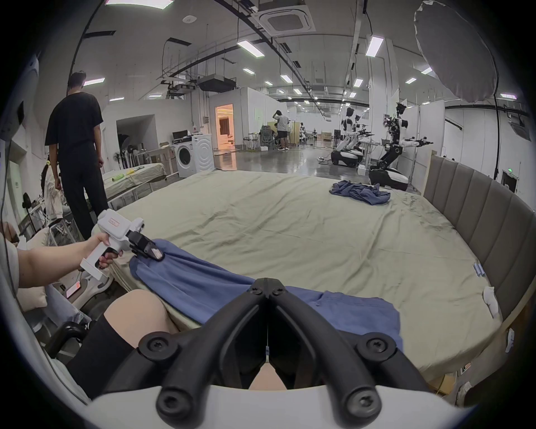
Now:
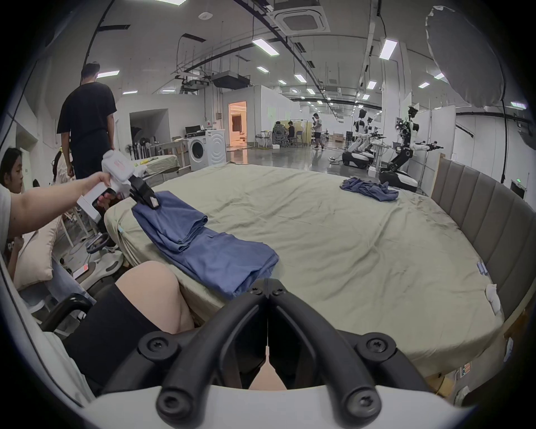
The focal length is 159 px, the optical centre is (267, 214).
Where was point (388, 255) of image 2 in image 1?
[381, 267]
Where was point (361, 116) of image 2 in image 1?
[348, 114]
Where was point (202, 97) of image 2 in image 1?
[189, 101]
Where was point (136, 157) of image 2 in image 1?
[125, 166]
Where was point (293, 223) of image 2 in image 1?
[281, 238]
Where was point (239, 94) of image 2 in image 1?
[226, 97]
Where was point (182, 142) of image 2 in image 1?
[170, 148]
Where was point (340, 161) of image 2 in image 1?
[329, 160]
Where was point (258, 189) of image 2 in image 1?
[245, 199]
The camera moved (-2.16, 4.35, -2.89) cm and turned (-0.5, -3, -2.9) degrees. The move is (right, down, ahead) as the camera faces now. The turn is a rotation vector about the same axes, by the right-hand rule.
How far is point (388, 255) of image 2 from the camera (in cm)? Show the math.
Same point in image 1: (381, 267)
Lens distortion: too large to triangulate
Estimated depth ≈ 37.6 cm
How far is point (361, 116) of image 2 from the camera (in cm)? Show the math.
Same point in image 1: (348, 114)
Lens distortion: too large to triangulate
Estimated depth ≈ 311.4 cm
